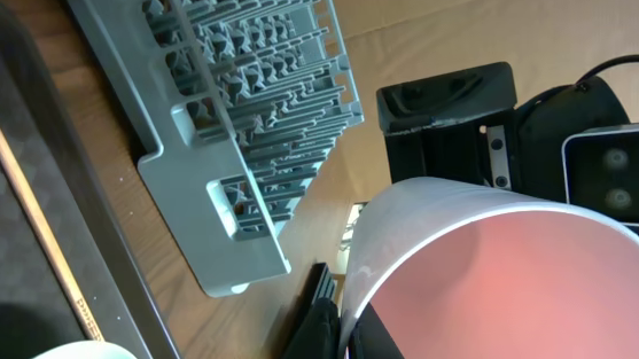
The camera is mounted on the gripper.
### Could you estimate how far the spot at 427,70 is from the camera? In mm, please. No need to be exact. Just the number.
795

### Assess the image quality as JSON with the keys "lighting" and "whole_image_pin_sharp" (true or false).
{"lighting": "adequate, with darker areas around the black objects", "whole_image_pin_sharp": false}

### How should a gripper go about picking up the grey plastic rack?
Grasp it firmly by its solid outer edge or one of the handle-like cutouts, keeping clear of the thin tines.

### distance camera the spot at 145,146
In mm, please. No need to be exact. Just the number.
341

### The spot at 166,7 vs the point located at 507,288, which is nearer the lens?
point located at 507,288

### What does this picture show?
A pinkish-white cup-like object is close to the camera at a black gripper, with a grey plastic rack on a brown wood-look surface, a dark tray holding a thin wooden stick, and some black equipment around it.

